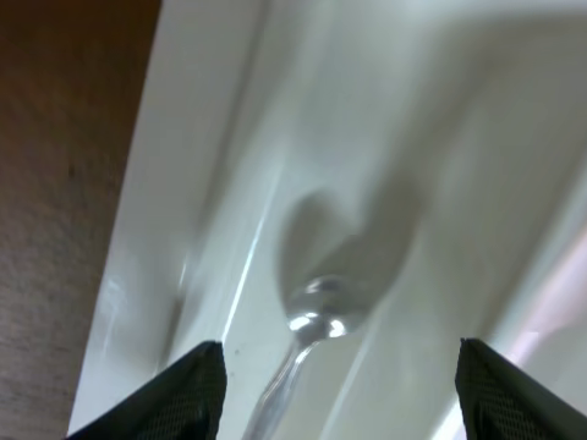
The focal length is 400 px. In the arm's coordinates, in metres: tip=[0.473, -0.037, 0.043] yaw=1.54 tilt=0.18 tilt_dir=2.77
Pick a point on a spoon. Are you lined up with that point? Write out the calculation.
Spoon: at (327, 309)
Spot straight below the gripper: (332, 278)
Gap right in the picture ≈ -0.002 m
Gap up in the picture ≈ -0.013 m
Picture right, in the arm's axes = (cos(yaw), sin(yaw)) = (cos(1.54), sin(1.54)) = (0.031, 1.000)
Picture up, in the arm's axes = (-sin(yaw), cos(yaw)) = (-1.000, 0.031)
Move = gap right × picture right + gap up × picture up = -0.002 × (0.031, 1.000) + (-0.013) × (-1.000, 0.031) = (0.013, -0.002) m
Target = tip + move = (0.473, -0.037) + (0.013, -0.002) = (0.486, -0.039) m
Length of the move = √(0.013² + (-0.002)²) = 0.013 m
Lined up (within 0.02 m)? 0.013 < 0.02, so yes
